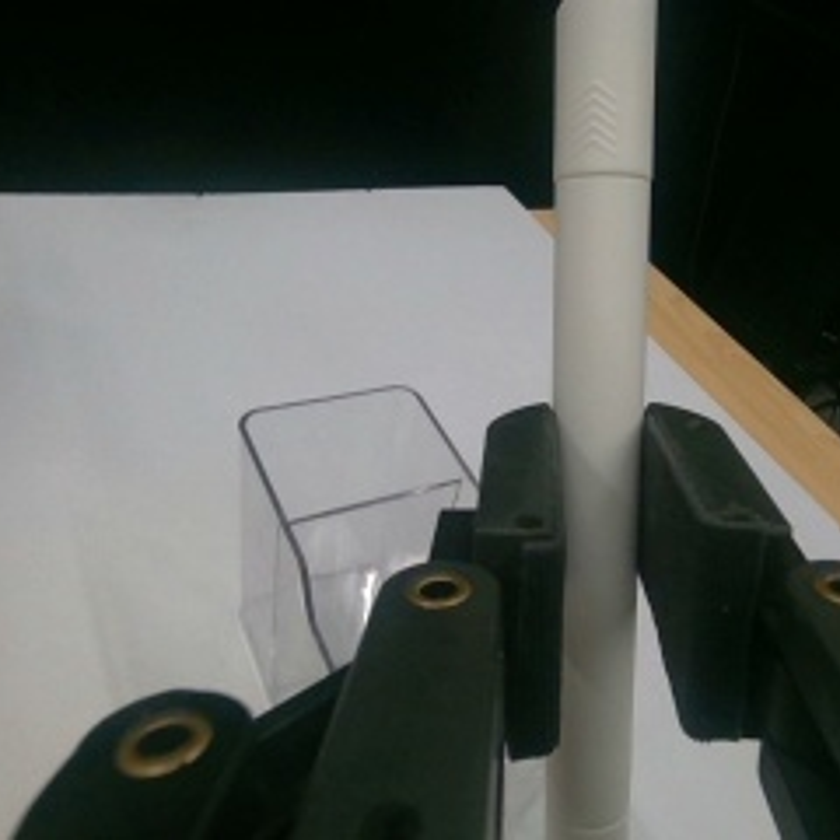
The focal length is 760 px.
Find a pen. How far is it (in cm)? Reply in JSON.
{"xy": [600, 351], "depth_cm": 9.5}
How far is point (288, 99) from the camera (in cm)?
61.0
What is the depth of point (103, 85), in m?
0.54
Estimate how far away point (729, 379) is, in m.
0.55
